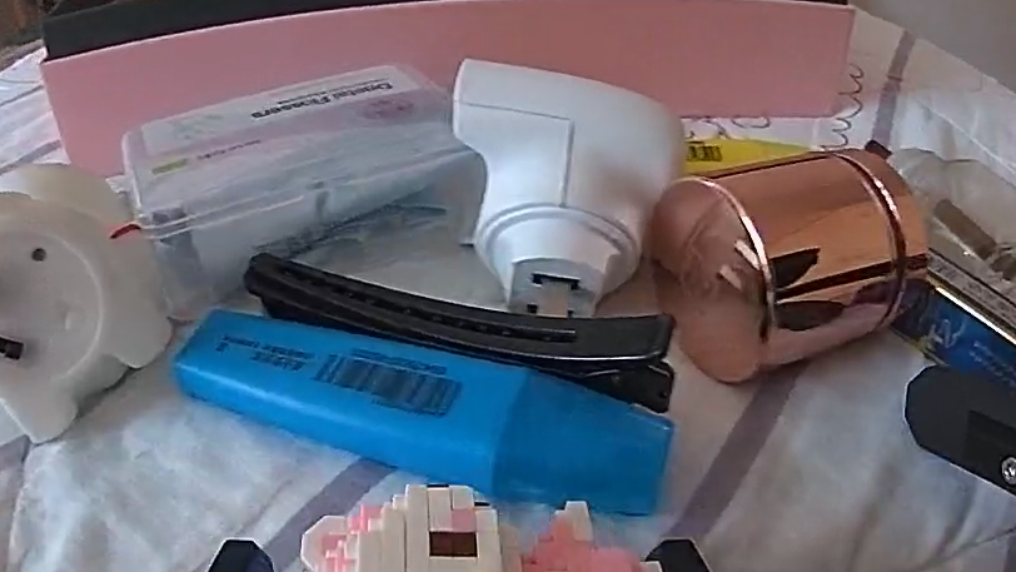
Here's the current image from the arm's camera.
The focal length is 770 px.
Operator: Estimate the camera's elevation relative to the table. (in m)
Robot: 0.11
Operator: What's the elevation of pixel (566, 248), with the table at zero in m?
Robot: 0.02
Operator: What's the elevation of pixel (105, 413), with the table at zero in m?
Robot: 0.00
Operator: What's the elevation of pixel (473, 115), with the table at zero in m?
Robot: 0.04
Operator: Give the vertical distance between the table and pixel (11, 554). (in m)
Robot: 0.00
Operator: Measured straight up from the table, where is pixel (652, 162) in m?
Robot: 0.03
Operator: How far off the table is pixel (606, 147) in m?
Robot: 0.03
